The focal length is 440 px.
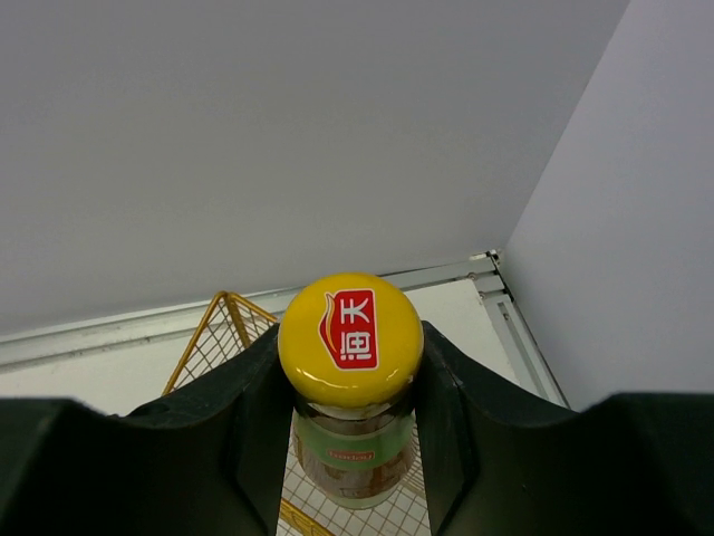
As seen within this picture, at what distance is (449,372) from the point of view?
9.3 centimetres

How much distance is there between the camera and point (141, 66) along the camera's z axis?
290mm

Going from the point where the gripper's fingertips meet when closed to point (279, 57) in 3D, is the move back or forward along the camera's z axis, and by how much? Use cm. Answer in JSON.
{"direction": "forward", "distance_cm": 15.9}

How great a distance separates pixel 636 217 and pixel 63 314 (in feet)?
1.937

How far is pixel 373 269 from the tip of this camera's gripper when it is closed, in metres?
0.408

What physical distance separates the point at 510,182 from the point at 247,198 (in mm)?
281

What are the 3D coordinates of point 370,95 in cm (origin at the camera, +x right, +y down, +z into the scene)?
(1.4, -13.6, 35.0)

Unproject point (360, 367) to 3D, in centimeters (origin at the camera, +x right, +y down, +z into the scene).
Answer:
(0.2, 2.2, 9.4)

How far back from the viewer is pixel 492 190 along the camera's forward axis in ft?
1.588

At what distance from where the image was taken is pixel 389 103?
36.1 cm

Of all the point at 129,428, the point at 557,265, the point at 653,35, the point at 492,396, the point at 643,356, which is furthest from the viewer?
the point at 557,265

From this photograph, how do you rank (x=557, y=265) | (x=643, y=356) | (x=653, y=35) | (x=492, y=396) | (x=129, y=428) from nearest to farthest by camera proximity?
(x=129, y=428) → (x=492, y=396) → (x=653, y=35) → (x=643, y=356) → (x=557, y=265)

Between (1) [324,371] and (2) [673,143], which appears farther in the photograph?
(2) [673,143]

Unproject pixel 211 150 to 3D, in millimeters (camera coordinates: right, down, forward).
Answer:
(-116, -95, 358)

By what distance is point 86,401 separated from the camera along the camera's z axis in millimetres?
453

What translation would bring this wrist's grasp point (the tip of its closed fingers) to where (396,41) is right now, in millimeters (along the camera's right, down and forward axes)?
(32, -184, 169)

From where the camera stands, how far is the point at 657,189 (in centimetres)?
34.7

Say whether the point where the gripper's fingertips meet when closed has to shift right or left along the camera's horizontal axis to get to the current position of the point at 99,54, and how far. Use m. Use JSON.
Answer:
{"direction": "left", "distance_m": 0.162}

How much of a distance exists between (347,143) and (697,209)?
0.899 feet

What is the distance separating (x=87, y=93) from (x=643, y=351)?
0.491 metres

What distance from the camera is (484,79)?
0.363m

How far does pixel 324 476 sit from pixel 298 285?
433mm

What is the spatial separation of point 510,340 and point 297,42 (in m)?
0.396

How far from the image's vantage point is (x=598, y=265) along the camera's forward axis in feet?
1.397

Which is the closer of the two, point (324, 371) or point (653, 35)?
point (324, 371)

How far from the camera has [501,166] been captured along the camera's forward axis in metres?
0.456

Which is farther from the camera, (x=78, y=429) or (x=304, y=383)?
(x=304, y=383)
